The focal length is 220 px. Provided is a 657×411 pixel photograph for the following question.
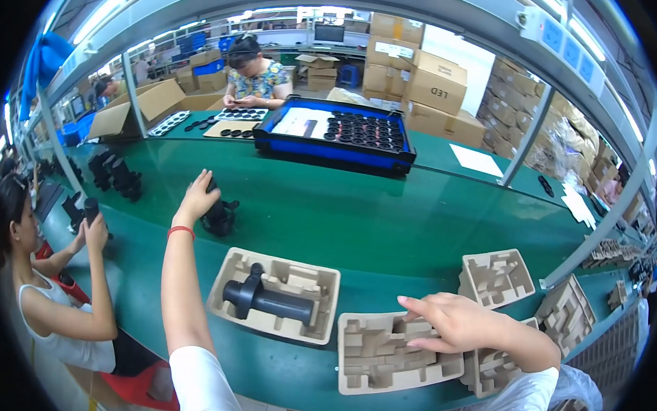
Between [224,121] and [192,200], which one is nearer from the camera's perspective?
[192,200]

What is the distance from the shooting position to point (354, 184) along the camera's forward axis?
2.526 feet

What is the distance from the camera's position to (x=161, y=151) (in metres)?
0.977

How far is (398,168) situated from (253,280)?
2.068 feet

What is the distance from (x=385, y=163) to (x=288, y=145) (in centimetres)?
35.2

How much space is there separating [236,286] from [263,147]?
1.818 feet

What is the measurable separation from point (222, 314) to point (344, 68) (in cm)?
426.1

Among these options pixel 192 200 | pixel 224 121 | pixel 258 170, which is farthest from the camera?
pixel 224 121

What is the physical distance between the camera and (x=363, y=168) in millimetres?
790

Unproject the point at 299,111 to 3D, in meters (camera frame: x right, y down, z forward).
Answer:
(-0.150, -0.480, 1.063)

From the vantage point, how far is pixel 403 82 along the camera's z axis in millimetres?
1437

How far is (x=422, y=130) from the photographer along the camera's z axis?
50.39 inches

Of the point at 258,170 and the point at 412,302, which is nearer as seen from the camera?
the point at 412,302

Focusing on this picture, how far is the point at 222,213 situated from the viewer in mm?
546

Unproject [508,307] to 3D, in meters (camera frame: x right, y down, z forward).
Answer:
(0.403, 0.230, 0.337)

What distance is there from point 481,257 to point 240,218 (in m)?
0.645

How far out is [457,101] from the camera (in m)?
1.131

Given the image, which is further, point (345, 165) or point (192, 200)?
point (345, 165)

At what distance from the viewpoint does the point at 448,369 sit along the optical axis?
26.5cm

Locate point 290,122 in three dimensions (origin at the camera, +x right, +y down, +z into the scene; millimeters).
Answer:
(-176, -381, 971)

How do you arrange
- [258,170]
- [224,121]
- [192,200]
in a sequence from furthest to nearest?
[224,121]
[258,170]
[192,200]

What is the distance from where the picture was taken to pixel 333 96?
158.3 cm

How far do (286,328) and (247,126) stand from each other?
0.892m
